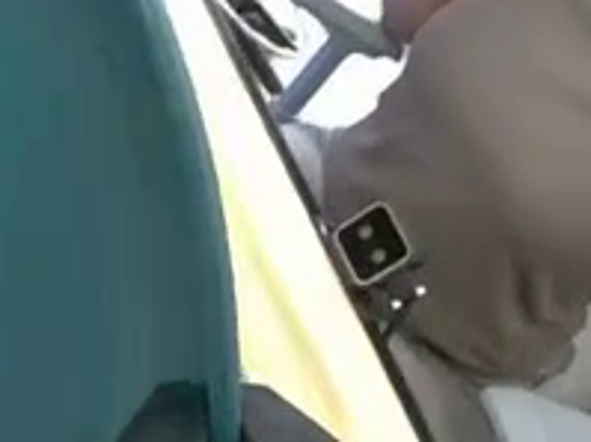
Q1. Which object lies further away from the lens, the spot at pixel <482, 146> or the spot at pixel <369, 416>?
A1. The spot at pixel <482, 146>.

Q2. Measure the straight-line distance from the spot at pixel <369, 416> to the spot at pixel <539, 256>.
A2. ~39.3 centimetres.

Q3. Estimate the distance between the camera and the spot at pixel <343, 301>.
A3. ~63.5 centimetres.

